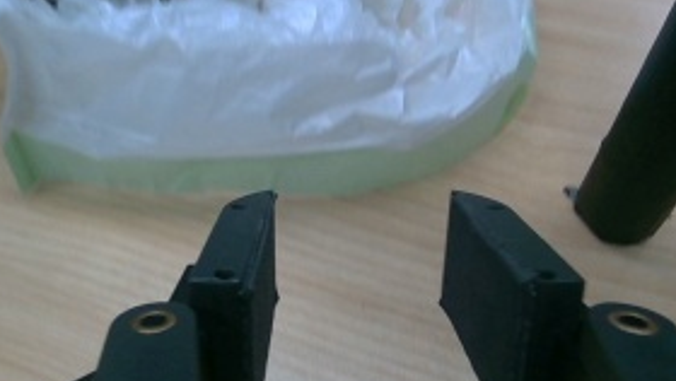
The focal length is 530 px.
(1) Is the surface at (x=645, y=305) less than 31 centimetres out from the lens? (Y/N)
Solution: Y
(2) Is the surface at (x=619, y=61) less than 20 centimetres out from the lens? (Y/N)
Solution: N
(3) Is the surface at (x=300, y=213) less than 30 centimetres out from the lens? (Y/N)
Solution: Y
(4) Is the surface at (x=61, y=273) less than 30 centimetres out from the lens? (Y/N)
Solution: Y
(5) Is the surface at (x=78, y=329) less than 7 centimetres out from the lens? (Y/N)
Solution: N
